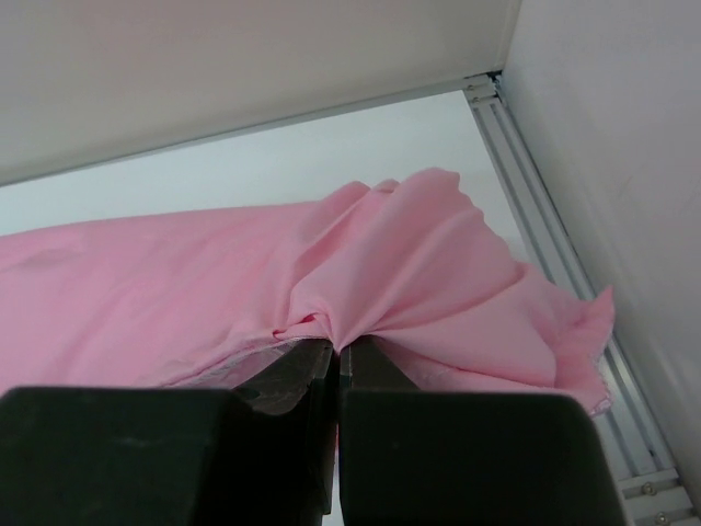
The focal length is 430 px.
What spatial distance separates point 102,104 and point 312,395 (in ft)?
2.401

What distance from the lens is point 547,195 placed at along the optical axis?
2.149 ft

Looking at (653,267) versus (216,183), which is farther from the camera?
(216,183)

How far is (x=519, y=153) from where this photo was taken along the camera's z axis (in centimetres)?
68.3

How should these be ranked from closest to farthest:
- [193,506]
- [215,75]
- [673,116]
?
[193,506] < [673,116] < [215,75]

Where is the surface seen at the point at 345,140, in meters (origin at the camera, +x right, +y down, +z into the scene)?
(-0.024, -0.196, 0.707)

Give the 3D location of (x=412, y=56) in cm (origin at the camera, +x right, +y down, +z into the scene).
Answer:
(8.3, -32.6, 68.5)

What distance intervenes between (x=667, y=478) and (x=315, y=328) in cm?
55.7

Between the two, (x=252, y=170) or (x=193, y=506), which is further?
(x=252, y=170)

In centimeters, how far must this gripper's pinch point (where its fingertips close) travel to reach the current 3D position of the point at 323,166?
56.8

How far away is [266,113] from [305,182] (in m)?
0.154

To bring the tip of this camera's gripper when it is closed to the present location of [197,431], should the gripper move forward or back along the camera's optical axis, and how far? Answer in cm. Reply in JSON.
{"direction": "back", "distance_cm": 11.7}

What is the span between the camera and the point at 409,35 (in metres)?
0.650

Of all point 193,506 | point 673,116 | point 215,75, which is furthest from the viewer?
point 215,75

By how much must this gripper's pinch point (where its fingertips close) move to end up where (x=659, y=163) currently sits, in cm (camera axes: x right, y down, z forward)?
(31.0, -11.7, 28.2)

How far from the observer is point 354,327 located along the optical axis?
0.120m

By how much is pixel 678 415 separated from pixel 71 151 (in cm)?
94.3

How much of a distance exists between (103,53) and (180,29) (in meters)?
0.111

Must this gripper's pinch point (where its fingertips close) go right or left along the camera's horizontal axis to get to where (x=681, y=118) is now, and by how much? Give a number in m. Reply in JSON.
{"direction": "right", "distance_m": 0.304}

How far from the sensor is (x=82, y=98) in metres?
0.628

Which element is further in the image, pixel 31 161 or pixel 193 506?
pixel 31 161

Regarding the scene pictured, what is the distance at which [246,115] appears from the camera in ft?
2.365

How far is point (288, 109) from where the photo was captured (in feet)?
2.385

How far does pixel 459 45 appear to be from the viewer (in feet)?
2.247

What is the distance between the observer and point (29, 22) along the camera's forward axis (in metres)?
0.521

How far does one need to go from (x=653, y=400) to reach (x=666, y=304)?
134 millimetres

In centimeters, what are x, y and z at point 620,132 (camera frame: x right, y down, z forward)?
(29.4, -14.4, 48.0)
